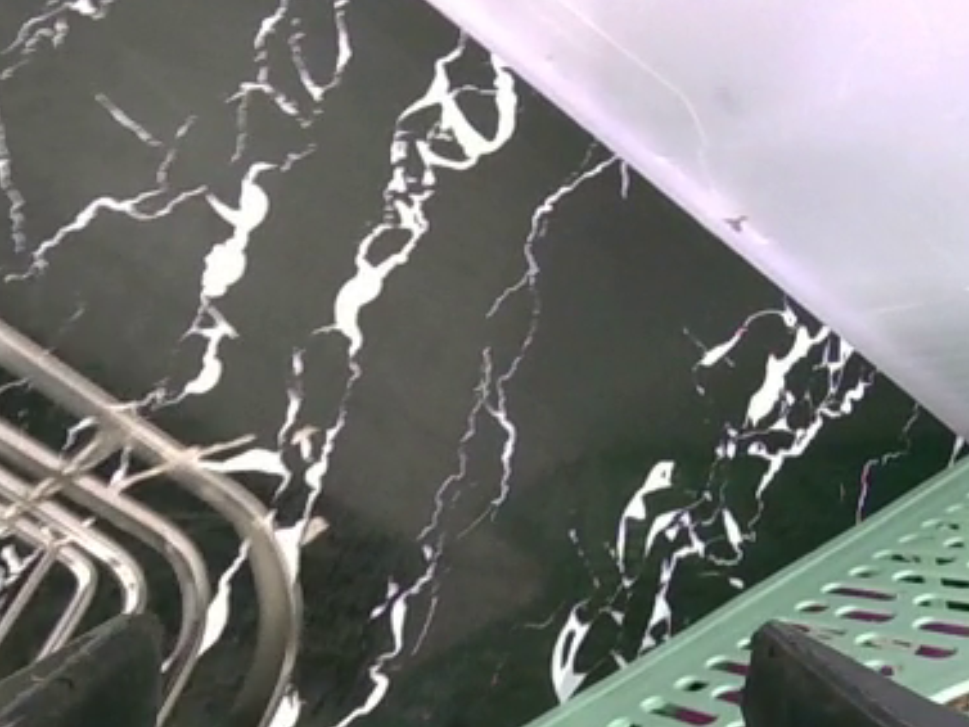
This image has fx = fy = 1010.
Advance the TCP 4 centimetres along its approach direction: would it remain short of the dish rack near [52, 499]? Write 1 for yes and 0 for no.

1

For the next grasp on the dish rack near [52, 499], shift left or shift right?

left

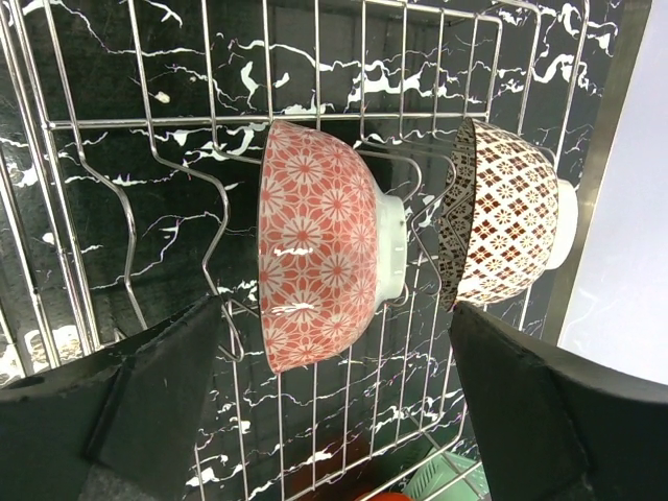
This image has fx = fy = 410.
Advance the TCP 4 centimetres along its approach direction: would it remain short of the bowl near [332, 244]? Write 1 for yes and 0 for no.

0

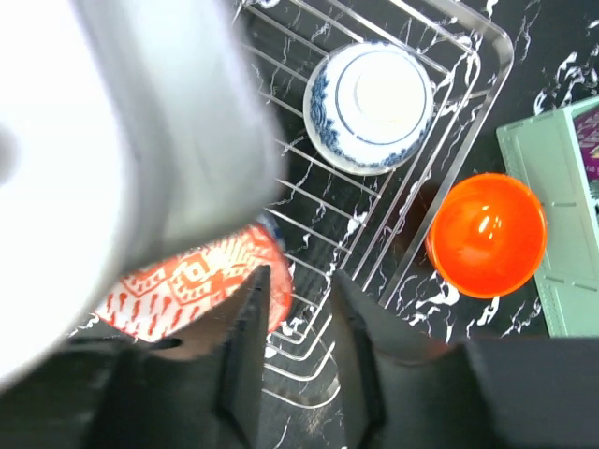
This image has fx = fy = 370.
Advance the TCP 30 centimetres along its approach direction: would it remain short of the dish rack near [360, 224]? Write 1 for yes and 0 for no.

0

